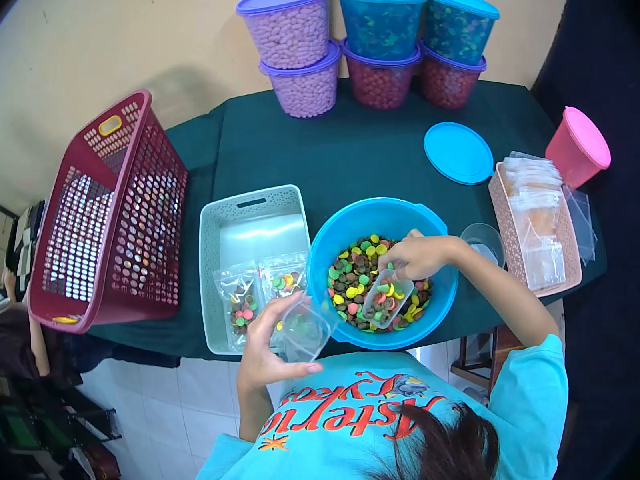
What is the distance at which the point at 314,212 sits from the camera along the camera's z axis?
52.9cm

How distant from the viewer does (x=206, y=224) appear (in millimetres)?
499

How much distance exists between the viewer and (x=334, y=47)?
48.2 cm

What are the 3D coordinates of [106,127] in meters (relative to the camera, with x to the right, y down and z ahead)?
(-0.678, -0.353, 0.491)

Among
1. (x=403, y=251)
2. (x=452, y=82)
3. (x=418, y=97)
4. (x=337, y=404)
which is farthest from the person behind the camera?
(x=418, y=97)

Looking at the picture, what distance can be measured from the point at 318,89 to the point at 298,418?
2.145ft

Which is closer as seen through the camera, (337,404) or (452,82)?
(337,404)

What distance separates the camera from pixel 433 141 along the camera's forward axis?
542 millimetres

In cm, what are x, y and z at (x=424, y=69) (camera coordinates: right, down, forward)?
(29.2, -46.8, 51.3)

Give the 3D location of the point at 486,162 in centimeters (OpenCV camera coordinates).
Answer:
(43.7, -19.7, 51.0)

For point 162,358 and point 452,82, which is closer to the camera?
point 452,82

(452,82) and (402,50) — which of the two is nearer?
(402,50)

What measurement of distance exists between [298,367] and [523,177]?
58.1cm

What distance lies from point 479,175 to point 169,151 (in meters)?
0.80

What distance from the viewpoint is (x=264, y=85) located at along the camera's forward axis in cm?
69.2

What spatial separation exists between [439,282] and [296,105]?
1.811ft

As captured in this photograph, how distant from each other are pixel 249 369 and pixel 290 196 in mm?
363

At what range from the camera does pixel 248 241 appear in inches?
20.97

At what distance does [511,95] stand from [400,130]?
0.54 m

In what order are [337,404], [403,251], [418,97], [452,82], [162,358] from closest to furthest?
[337,404], [403,251], [452,82], [418,97], [162,358]

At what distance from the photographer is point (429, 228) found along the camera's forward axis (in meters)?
0.33

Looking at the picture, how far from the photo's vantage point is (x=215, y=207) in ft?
1.67

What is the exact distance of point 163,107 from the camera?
640 millimetres
